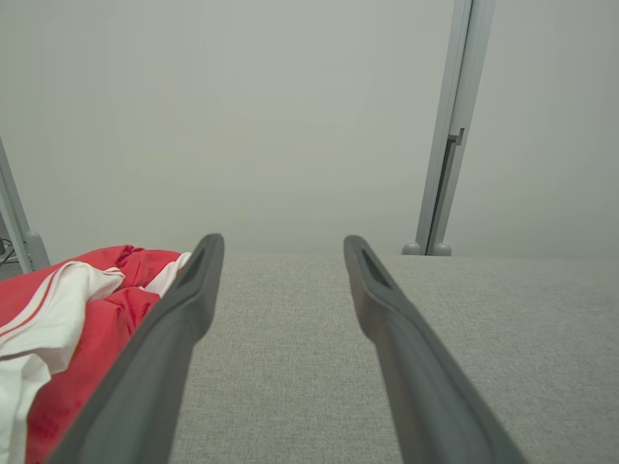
Q1. Ranking pixel (191, 272) and pixel (144, 245) by distance from the camera, which comes out farther?
A1. pixel (144, 245)

Q2. Pixel (603, 227) nearer to the lens than pixel (116, 275)?
A2. no

Q3. So how far away from us is pixel (51, 140) in this picture, in inches? Digits only.
A3. 26.3

Q4. What's the spatial distance between pixel (191, 272) and pixel (314, 127), in inches? Digits only.
A4. 24.1

